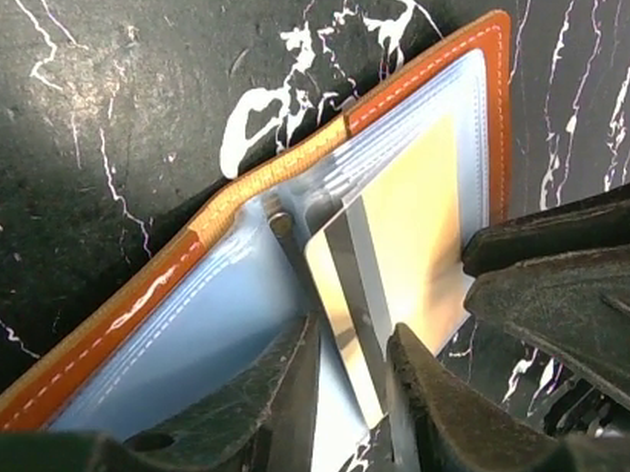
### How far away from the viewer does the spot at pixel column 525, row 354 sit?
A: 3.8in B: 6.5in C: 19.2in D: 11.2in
D

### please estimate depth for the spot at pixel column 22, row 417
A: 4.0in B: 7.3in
A

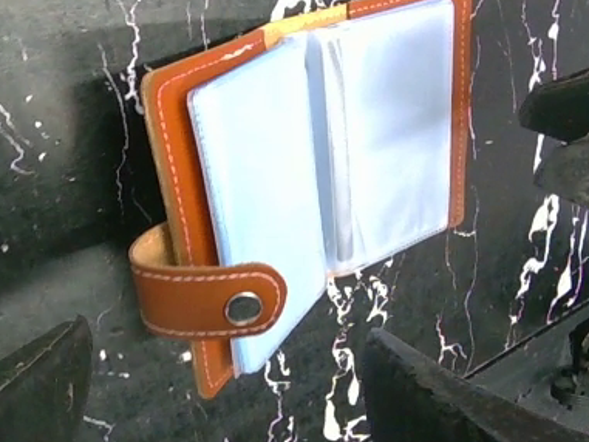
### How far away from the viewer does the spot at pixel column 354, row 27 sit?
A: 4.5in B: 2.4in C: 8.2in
C

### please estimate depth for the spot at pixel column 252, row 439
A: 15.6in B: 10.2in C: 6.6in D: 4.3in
B

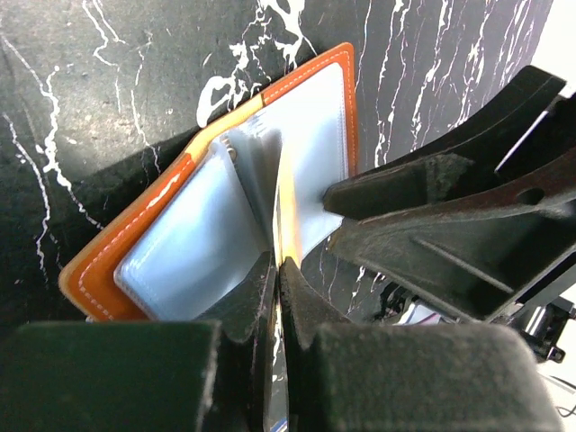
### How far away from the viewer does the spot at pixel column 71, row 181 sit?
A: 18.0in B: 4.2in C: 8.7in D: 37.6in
B

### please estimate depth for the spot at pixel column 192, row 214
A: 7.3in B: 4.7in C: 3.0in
B

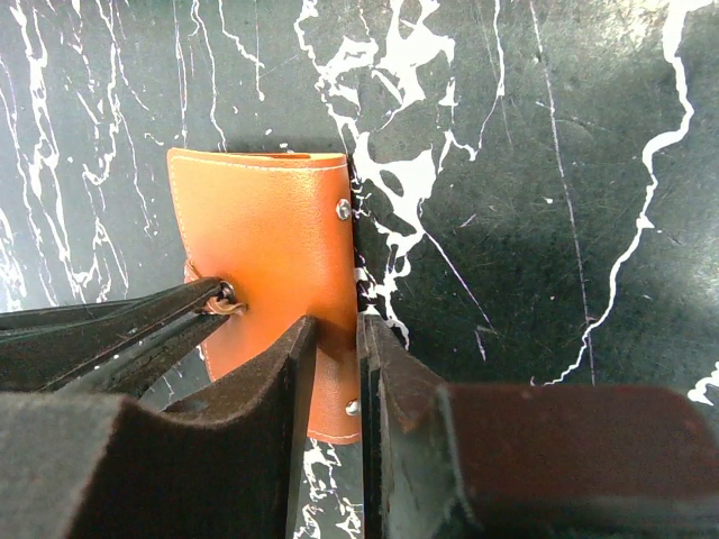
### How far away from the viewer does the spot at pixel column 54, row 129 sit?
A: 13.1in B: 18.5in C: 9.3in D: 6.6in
C

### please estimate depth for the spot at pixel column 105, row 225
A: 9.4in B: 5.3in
A

